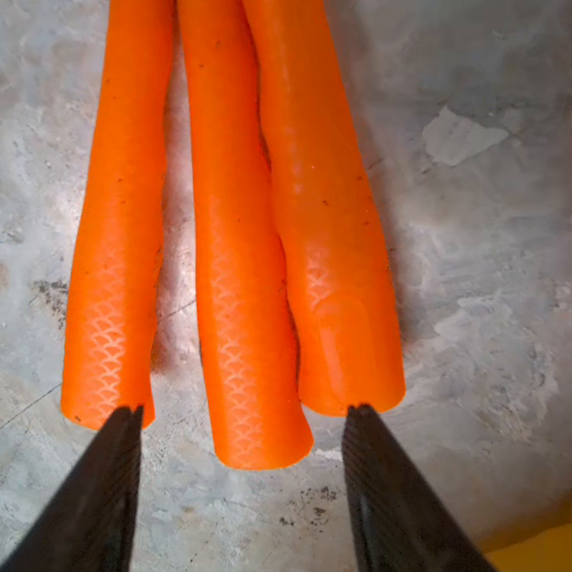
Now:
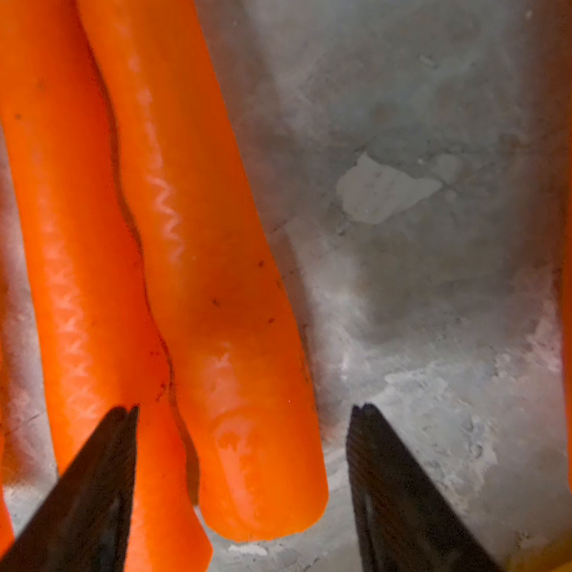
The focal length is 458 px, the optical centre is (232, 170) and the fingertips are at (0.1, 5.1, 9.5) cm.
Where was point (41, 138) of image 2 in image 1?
[213, 82]
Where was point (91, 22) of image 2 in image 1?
[250, 4]
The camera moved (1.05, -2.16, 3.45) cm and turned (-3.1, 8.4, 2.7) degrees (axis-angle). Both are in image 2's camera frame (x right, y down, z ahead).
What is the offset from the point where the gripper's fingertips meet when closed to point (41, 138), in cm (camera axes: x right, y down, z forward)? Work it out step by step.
In image 1: (213, 82)
Lens distortion: small
With the camera's turn undone = (213, 82) rotated by (3.1, -8.4, -2.7) degrees = (139, 57)
Parallax in x = 139 - 41 = 98 px
Pixels from centre = 139 - 232 = -93 px
Depth = (focal length * move right - pixels from centre * move ahead) / parallax = (458 * 1.05 - (-93) * 3.45) / 98 = (480.9 - (-320.85)) / 98 = 801.75 / 98 = 8.2 cm
Right of the camera = (x - centre x) * depth / focal length = (41 - 232) * 8.2 / 458 = -3.4 cm
Down from the camera = (y - centre y) * depth / focal length = (138 - 170) * 8.2 / 458 = -0.6 cm
Offset = (right, down, depth) - fingertips = (-3.4, -0.6, 8.2) - (0.1, 5.1, 9.5) = (-3.5, -5.7, -1.3) cm
If I closed now, would that point be between the fingertips? no
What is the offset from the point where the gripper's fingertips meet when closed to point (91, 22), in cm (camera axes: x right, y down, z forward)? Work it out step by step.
In image 1: (250, 4)
Lens distortion: small
With the camera's turn undone = (250, 4) rotated by (3.1, -8.4, -2.7) degrees = (174, -25)
Parallax in x = 174 - 91 = 83 px
Pixels from centre = 174 - 232 = -58 px
Depth = (focal length * move right - pixels from centre * move ahead) / parallax = (458 * 1.05 - (-58) * 3.45) / 83 = (480.9 - (-200.1)) / 83 = 681 / 83 = 8.2 cm
Right of the camera: about -2.5 cm
Down from the camera: about -2.5 cm
Offset = (right, down, depth) - fingertips = (-2.5, -2.5, 8.2) - (0.1, 5.1, 9.5) = (-2.6, -7.6, -1.3) cm
If I closed now, would that point be between the fingertips? no
